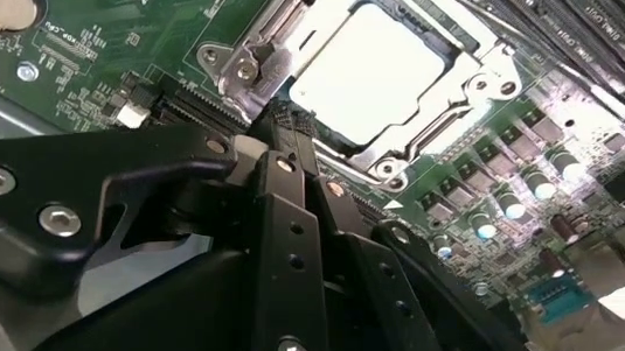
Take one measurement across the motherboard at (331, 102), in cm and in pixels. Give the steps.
Physical size: about 22.7 cm
Opposite edges: (14, 102), (617, 102)
Size in pixels = 617 - 14 = 603 px
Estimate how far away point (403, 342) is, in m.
0.07
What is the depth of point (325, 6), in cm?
14.8
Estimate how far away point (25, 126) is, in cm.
18.0
